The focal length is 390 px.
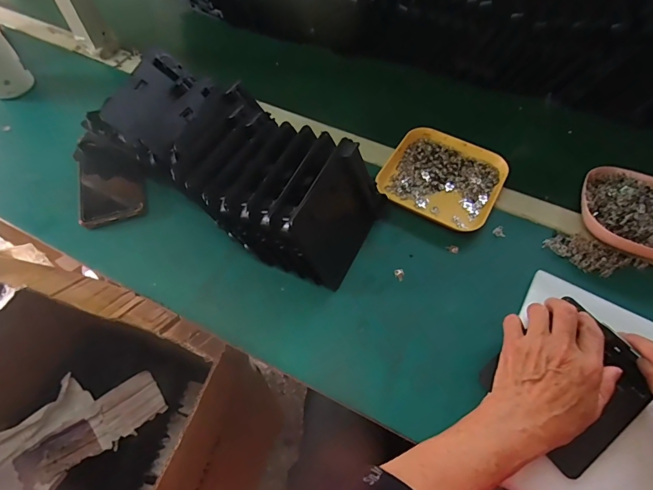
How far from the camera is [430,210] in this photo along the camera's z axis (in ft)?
1.617

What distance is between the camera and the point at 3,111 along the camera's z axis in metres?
0.591

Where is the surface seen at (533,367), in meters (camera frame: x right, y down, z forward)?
(0.182, 0.108, 0.341)

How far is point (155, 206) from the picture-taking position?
49.5cm

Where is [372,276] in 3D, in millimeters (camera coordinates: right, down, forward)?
(53, 36, 450)

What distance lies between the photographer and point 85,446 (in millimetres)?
778

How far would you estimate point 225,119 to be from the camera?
455mm

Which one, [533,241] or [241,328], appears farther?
[533,241]

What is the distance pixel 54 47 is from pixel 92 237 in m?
0.426

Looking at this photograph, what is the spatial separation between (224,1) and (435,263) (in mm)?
592

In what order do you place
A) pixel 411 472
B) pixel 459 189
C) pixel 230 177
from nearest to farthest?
pixel 411 472, pixel 230 177, pixel 459 189

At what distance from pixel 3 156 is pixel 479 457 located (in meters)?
0.680

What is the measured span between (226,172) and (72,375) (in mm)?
693

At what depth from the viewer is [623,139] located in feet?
1.991

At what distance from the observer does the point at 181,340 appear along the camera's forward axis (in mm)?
538

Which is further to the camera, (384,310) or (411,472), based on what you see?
(384,310)

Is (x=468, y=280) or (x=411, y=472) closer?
(x=411, y=472)

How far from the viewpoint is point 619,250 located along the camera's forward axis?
17.91 inches

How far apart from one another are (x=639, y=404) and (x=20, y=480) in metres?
0.985

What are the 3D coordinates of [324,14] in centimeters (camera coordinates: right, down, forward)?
(-0.4, -37.5, 63.2)

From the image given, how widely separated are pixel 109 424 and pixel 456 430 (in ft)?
2.543

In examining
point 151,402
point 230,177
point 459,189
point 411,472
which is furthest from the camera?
point 151,402

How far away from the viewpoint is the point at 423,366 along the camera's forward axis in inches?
16.84
